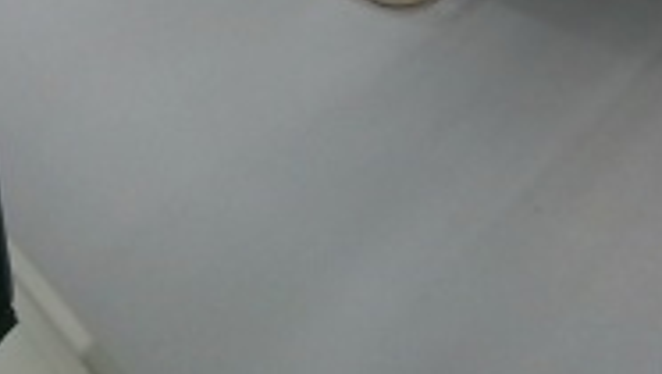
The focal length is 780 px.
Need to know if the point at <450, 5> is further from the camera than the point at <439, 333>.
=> Yes
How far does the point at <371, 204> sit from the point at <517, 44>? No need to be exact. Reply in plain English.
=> Roughly 4 in in a straight line.
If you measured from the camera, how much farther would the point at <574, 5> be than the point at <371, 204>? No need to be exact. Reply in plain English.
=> It's 2 in deeper.
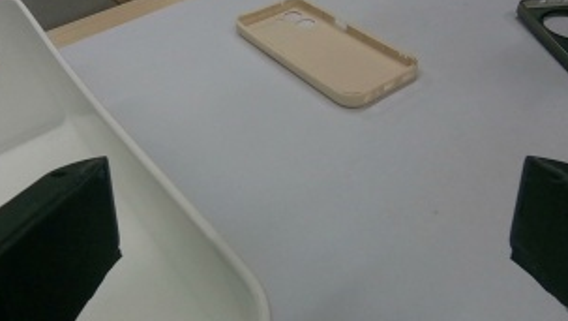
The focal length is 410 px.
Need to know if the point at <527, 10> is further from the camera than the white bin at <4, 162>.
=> Yes
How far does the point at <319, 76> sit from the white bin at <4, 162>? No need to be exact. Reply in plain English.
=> Roughly 9 in in a straight line.
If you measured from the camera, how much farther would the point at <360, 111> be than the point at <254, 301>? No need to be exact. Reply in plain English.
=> It's 8 in deeper.
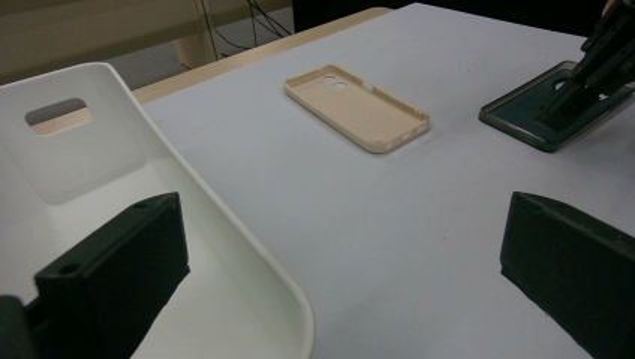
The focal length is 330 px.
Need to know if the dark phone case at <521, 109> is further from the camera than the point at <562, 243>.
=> Yes
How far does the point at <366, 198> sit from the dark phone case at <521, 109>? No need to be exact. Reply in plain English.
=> Roughly 8 in in a straight line.
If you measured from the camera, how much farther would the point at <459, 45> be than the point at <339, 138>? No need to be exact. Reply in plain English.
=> It's 6 in deeper.
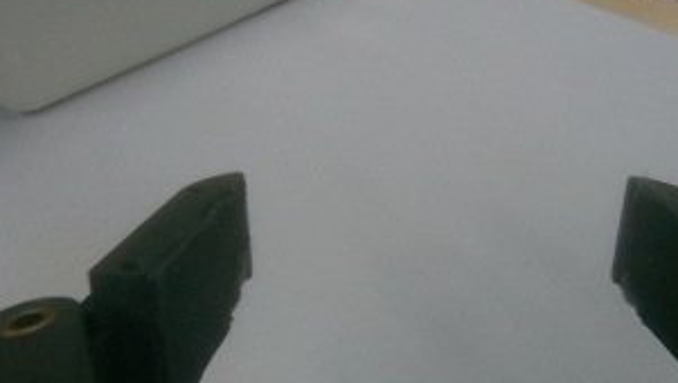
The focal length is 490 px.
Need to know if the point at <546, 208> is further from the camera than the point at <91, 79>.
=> No
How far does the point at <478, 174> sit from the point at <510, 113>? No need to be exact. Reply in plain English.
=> Roughly 2 in in a straight line.
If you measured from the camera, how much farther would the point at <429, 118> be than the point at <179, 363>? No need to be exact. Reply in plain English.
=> It's 9 in deeper.
